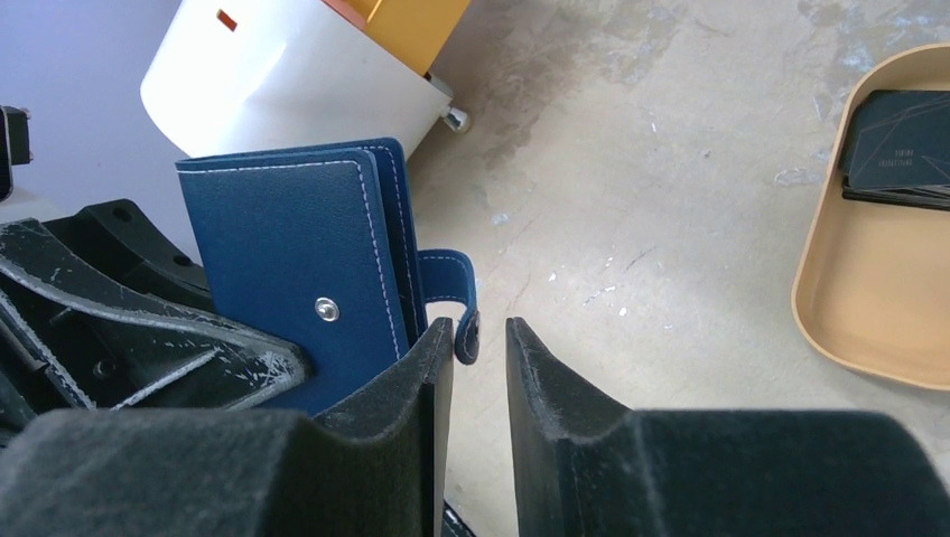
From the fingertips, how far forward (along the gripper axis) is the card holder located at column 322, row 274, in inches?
0.7 in in the pointing direction.
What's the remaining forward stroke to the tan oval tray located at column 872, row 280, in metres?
0.099 m along the approach axis.
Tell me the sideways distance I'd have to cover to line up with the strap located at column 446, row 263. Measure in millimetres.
Approximately 12 mm left.
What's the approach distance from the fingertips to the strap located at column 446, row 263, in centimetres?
Around 2.9 cm forward.
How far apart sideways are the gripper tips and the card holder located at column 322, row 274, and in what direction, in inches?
From here, 2.0 in left.
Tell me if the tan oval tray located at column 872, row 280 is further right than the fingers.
Yes.
